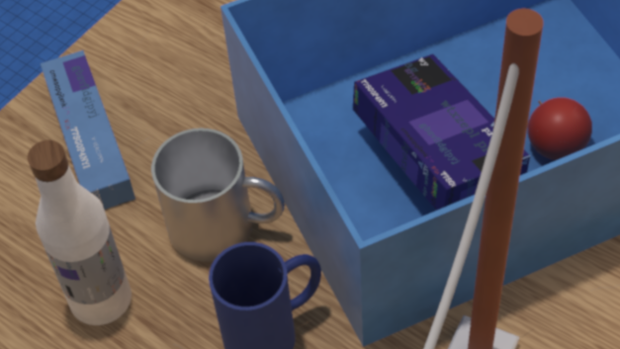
Please report the distance between the lens and the spot at 492,322. Report lengths in m. Roughly is fine.
1.01
Please report the distance between the lens and the spot at 109,150. Report lengths in m. Roughly is fine.
1.20
Please report the distance between the lens and the bottle near 77,239. Report lengths in m. Roughly is fine.
1.01
Please report the distance between the lens and the mug near 205,176. Report lengths in m. Roughly is fine.
1.19
Please report the distance between the lens and the spot at 407,66. Report lengths in m. Roughly is fine.
1.20
